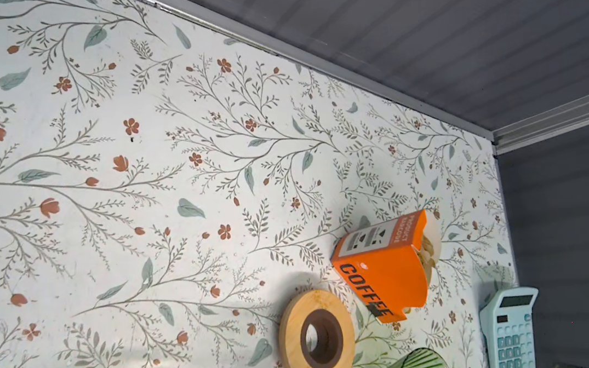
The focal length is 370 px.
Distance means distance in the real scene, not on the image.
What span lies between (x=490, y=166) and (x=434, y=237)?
42.0cm

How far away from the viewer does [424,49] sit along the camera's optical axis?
0.60m

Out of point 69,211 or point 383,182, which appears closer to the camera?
point 69,211

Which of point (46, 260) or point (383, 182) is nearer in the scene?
point (46, 260)

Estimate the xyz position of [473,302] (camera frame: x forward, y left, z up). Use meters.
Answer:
(0.642, -0.285, -0.180)

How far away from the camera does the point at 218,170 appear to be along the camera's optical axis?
0.41m

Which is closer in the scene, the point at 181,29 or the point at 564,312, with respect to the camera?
the point at 181,29

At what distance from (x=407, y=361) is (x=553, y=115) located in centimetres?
61.4

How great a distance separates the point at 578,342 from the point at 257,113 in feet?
2.30

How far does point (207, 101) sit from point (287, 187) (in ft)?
0.46

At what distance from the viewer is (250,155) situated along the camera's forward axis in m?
0.44

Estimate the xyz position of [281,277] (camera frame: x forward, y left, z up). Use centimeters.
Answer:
(42.8, 1.8, -10.2)

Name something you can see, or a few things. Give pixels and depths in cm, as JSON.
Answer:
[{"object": "open orange box", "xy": [385, 265], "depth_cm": 43.0}]

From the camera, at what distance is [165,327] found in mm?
333

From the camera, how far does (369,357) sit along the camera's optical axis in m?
0.48

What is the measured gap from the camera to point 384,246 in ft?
1.39

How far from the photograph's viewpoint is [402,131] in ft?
2.11

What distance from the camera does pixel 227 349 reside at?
1.200ft
